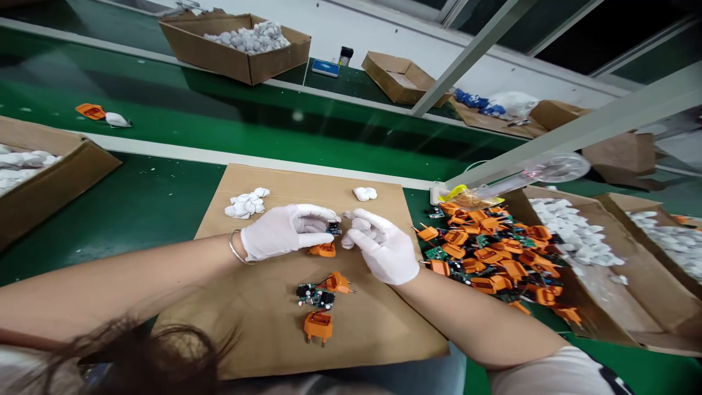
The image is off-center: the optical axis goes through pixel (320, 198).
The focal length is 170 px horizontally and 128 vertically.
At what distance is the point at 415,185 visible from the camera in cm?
42.9

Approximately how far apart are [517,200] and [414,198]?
0.279 m

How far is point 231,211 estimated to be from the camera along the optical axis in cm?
27.0

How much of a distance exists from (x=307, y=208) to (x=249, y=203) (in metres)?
0.120

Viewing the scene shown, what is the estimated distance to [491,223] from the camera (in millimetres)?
306

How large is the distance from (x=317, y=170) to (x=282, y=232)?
203 mm

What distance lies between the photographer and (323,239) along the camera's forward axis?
0.230 metres

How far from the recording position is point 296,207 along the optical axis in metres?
0.223

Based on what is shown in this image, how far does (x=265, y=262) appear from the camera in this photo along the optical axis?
0.265m

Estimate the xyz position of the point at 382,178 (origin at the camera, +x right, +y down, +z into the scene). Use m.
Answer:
(0.142, -0.061, 0.400)

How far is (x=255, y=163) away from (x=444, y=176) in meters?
0.492

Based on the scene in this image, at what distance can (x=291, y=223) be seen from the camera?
0.221 m

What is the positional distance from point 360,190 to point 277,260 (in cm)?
22.5

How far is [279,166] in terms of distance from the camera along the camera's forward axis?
352mm

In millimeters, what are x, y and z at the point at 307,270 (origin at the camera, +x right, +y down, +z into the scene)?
(-21, 146, 266)

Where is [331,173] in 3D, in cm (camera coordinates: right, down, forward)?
(2.4, -7.1, 36.9)

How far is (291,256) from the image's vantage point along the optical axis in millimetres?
277

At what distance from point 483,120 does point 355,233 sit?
103.7 cm
